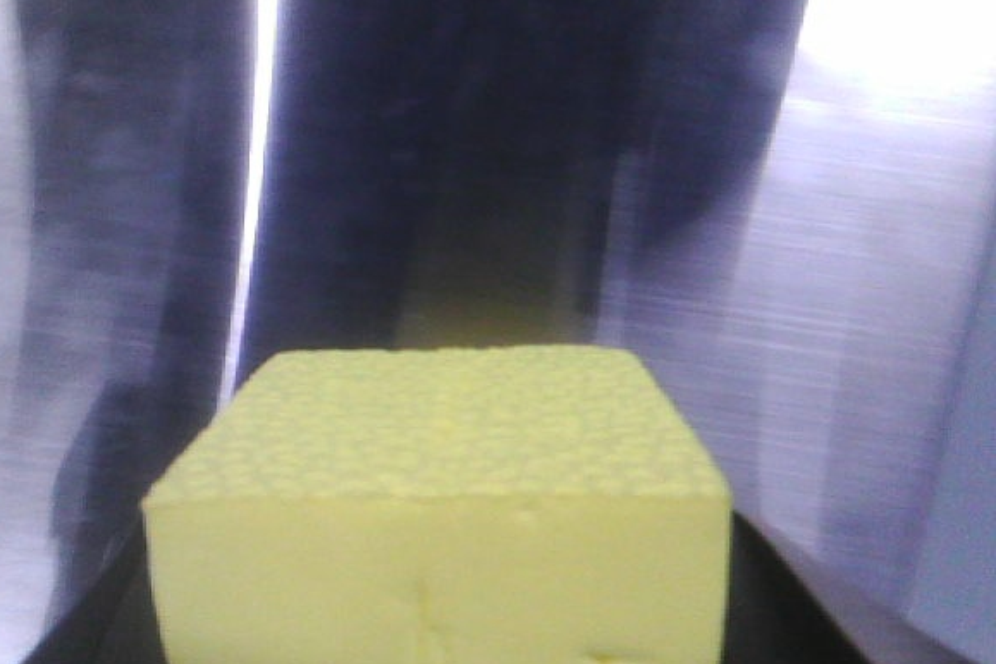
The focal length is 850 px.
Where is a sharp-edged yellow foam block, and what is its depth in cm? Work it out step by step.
Location: (439, 568)
Opposite edges: (152, 565), (725, 565)
Size in the image = 725 - 152 = 573 px
True size ≈ 5.2 cm
Depth = focal length × true size / size in the image = 850 × 5.2 / 573 = 7.7 cm
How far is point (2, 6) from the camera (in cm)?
19.8
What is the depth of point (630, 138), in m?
0.170
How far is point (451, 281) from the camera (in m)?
0.183
